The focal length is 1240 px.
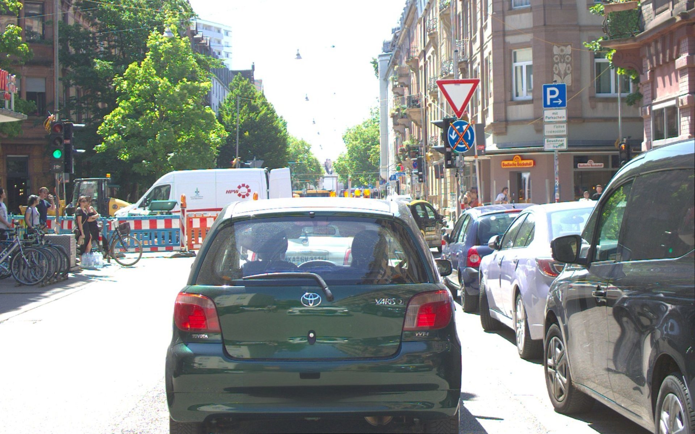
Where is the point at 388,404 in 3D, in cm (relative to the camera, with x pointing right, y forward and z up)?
(22, 647, -100)

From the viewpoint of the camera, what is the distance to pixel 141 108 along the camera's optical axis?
53.3 metres

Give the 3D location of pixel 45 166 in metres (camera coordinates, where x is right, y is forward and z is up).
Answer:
(-14.61, 60.50, 2.22)

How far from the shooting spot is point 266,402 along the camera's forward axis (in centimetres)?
627

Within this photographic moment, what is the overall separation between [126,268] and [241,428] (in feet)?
73.2

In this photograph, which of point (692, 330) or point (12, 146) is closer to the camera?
point (692, 330)

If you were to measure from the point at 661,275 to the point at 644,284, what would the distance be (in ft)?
0.47

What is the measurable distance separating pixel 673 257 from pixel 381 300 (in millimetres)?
1519

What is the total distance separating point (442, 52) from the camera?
7901cm

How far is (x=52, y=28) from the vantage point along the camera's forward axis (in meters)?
60.6

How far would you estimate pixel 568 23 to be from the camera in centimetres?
4743

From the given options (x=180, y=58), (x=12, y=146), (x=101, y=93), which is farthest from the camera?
(x=101, y=93)

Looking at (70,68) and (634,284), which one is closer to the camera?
(634,284)

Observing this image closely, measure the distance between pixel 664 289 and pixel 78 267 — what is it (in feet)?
62.0

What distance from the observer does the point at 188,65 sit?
54436 mm

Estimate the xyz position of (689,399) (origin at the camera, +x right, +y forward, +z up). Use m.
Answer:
(1.63, 5.88, -0.88)

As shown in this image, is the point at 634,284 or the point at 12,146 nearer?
the point at 634,284

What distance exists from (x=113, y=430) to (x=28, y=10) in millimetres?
47946

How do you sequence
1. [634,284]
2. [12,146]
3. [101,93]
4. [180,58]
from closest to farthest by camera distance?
[634,284] → [180,58] → [12,146] → [101,93]

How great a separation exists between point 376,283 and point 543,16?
4242 centimetres

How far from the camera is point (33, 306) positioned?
19.2 meters

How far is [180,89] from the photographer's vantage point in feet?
173

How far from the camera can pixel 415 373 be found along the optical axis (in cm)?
651
